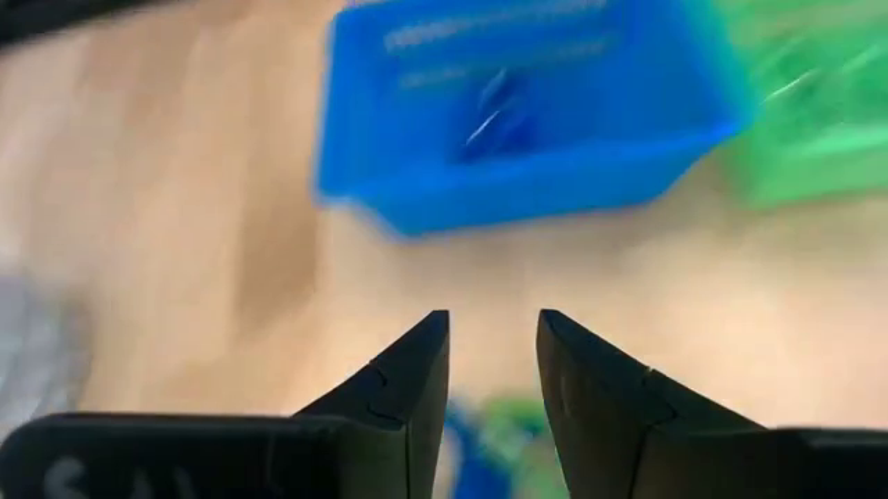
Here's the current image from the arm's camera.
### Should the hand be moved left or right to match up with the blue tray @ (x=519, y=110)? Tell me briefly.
The blue tray @ (x=519, y=110) is positioned to the gripper's right.

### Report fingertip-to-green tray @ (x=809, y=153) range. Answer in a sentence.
The distance from the fingertips to the green tray @ (x=809, y=153) is 124 mm.

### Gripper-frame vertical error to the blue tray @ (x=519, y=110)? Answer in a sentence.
In the gripper's frame, the blue tray @ (x=519, y=110) sits relative to its pointing line, up or down, at 46 mm up.

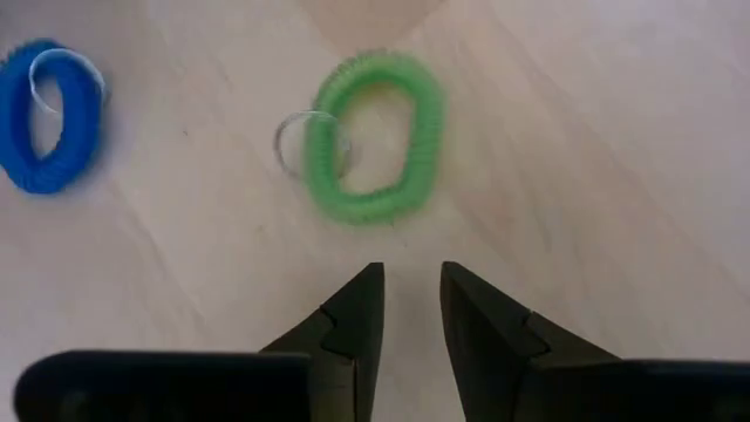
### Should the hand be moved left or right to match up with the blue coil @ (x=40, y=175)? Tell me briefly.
The blue coil @ (x=40, y=175) is positioned to the gripper's left.

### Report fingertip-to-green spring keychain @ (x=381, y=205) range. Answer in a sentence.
The distance from the fingertips to the green spring keychain @ (x=381, y=205) is 28 mm.

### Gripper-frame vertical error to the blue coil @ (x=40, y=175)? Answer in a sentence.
In the gripper's frame, the blue coil @ (x=40, y=175) sits relative to its pointing line, up or down, at 21 mm up.

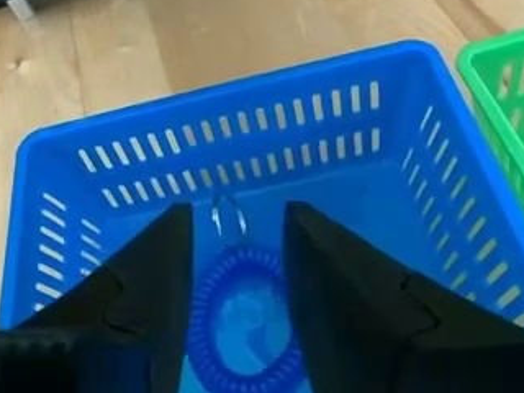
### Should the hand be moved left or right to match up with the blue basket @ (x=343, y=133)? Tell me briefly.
The blue basket @ (x=343, y=133) is positioned to the gripper's right.

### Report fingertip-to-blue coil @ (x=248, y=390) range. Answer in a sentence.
The distance from the fingertips to the blue coil @ (x=248, y=390) is 97 mm.

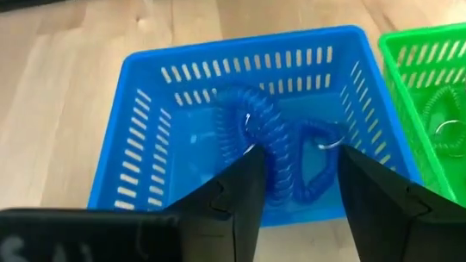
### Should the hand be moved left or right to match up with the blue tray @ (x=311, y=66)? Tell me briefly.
The blue tray @ (x=311, y=66) is positioned to the gripper's right.

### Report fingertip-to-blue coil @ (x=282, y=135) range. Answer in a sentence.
The distance from the fingertips to the blue coil @ (x=282, y=135) is 15 mm.

